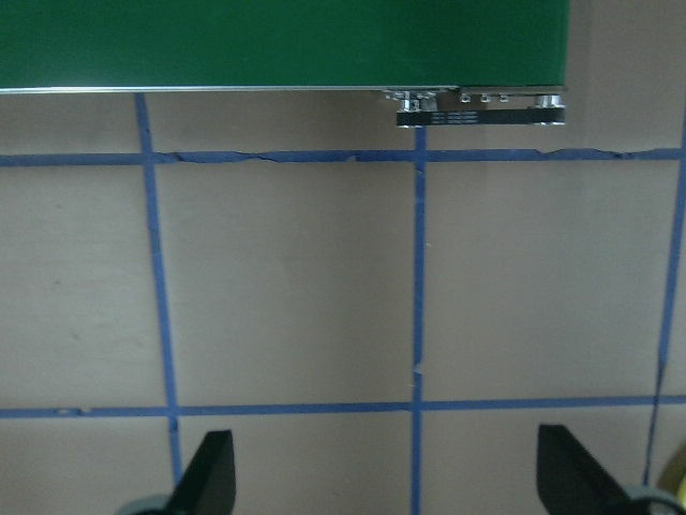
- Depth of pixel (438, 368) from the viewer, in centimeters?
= 48.5
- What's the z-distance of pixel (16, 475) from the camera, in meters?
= 0.500
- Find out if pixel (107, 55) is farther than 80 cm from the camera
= No.
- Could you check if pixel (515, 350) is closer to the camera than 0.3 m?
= No.
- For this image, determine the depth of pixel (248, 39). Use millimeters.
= 349
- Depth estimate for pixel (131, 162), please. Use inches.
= 17.1
